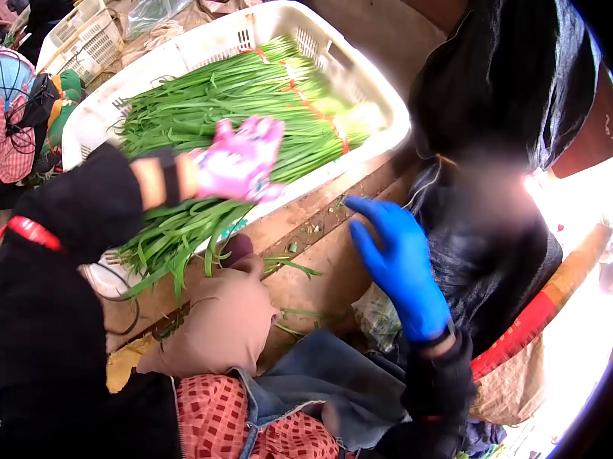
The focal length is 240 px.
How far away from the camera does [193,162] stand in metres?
0.194

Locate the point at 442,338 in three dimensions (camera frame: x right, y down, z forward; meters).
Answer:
(0.155, 0.123, 0.212)

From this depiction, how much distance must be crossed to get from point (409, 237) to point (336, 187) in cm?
49.2

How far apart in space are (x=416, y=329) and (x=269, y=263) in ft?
1.709

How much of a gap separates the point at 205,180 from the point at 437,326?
0.286 metres

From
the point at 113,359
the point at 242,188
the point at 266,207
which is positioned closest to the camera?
the point at 242,188

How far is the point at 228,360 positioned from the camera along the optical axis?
9.98 inches

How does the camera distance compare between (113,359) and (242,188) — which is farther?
(113,359)

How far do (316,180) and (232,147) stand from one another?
0.139 m

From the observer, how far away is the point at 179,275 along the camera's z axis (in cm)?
28.3

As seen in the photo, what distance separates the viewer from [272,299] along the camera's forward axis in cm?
66.8

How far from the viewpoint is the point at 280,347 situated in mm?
653

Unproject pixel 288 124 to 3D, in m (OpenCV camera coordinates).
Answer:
(-0.025, -0.163, 0.341)

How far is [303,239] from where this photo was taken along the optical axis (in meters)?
0.704

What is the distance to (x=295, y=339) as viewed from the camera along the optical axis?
2.147 ft

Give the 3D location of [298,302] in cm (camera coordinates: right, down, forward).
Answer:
(-2.1, 21.6, 67.5)

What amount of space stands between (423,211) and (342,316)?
38.4 centimetres

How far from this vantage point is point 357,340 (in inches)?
26.07

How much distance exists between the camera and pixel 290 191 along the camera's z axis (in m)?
0.329

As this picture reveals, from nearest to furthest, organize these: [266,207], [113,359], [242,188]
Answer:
1. [242,188]
2. [266,207]
3. [113,359]

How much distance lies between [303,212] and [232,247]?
0.749 ft
